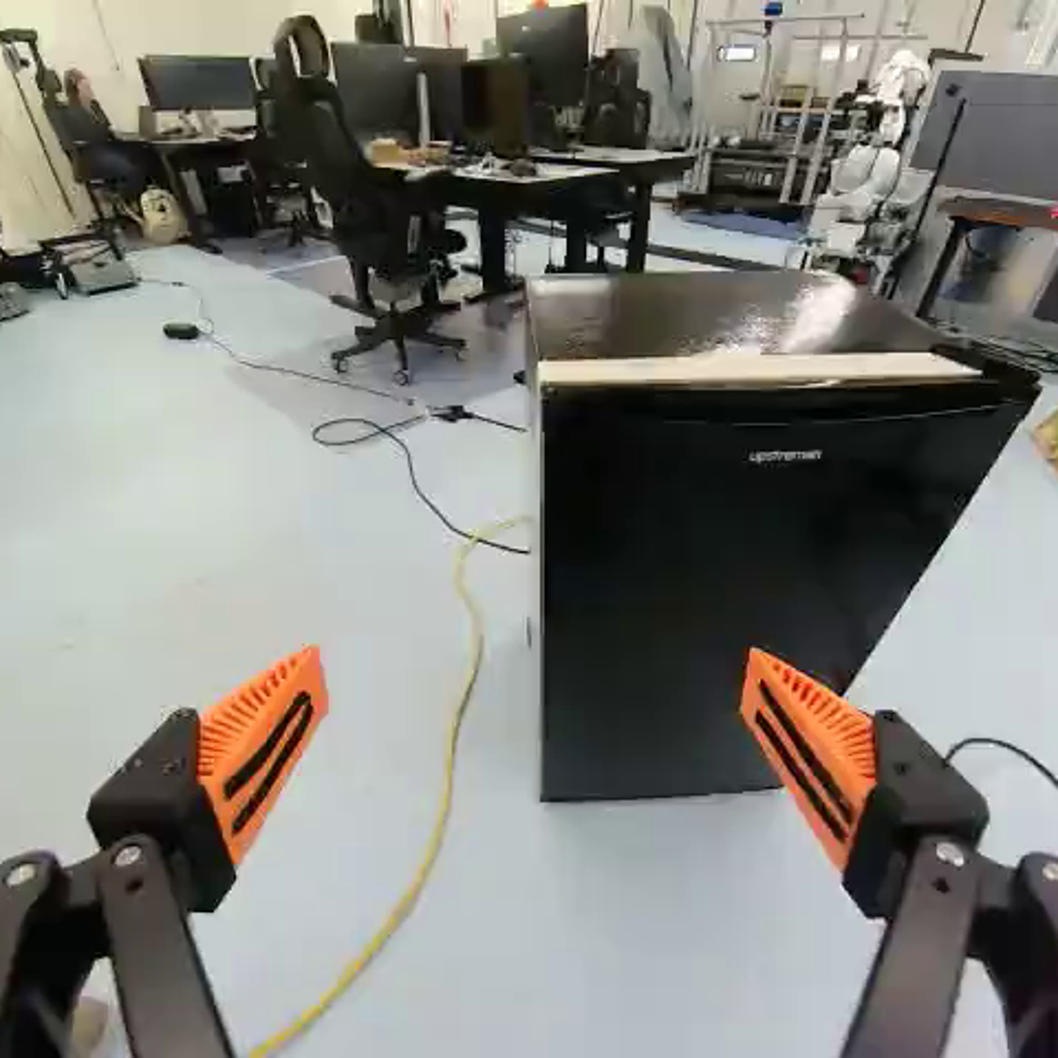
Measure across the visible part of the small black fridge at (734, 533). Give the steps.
True span: about 45.7 cm
Opposite edges: (538, 539), (950, 528)
Span in the image = sqrt((950 - 538)^2 + (539 - 528)^2) = 412 px
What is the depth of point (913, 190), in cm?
265.4
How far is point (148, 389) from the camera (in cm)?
238.7
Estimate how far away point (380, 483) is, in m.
1.773
